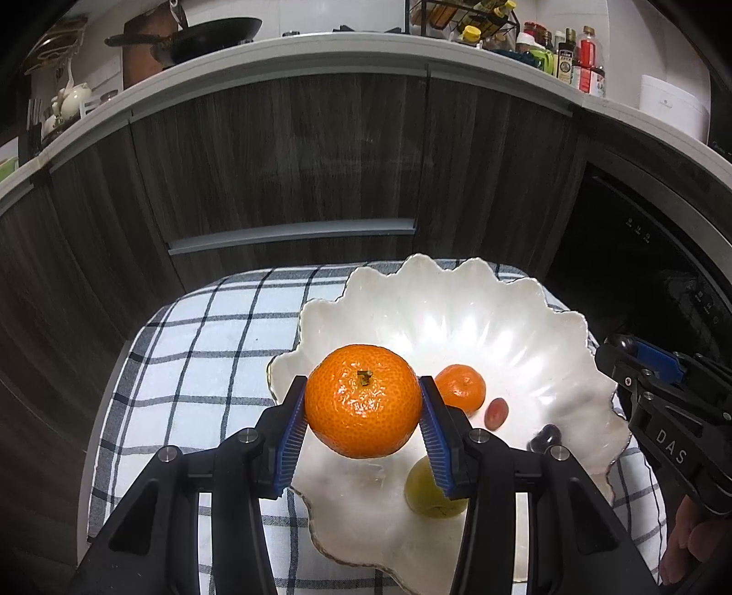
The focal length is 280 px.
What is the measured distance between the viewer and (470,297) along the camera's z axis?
0.272m

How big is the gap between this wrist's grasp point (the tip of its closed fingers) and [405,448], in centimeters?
10.9

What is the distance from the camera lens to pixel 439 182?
1.708 feet

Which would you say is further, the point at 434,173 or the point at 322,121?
the point at 434,173

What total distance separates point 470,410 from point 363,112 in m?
0.488

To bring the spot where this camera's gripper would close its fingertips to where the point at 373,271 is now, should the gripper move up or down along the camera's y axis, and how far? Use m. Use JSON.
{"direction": "up", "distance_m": 0.072}

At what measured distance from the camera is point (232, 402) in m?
0.230

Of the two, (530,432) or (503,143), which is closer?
(530,432)

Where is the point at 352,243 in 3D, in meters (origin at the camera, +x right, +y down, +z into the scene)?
(-0.021, -0.149, 0.604)

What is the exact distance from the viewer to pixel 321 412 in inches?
3.62

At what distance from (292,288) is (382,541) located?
0.944 ft

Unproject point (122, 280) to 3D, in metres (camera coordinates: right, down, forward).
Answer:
(-0.685, -0.089, 0.586)

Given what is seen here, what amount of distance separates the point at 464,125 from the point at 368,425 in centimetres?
55.9

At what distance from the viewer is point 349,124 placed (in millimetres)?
427

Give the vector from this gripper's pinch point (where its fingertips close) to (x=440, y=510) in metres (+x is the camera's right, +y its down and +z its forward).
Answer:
(0.050, 0.092, 0.011)

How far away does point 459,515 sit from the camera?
15.8 centimetres

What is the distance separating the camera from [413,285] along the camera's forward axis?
27.3cm

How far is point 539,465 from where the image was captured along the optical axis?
2.40 inches

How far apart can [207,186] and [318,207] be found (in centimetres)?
24.2

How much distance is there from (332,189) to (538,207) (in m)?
0.496

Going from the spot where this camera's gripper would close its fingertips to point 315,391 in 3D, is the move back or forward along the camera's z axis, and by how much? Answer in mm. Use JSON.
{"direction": "back", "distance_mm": 34}

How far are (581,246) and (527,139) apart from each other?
11.14 inches

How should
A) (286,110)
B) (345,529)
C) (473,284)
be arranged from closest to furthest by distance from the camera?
1. (345,529)
2. (473,284)
3. (286,110)

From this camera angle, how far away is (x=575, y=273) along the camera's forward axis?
1.806ft

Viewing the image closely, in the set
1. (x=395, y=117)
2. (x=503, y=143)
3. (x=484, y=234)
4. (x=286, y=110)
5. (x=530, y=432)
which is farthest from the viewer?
(x=484, y=234)

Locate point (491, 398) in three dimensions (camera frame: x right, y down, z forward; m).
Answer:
(0.119, 0.080, 0.230)

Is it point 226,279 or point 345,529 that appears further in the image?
point 226,279
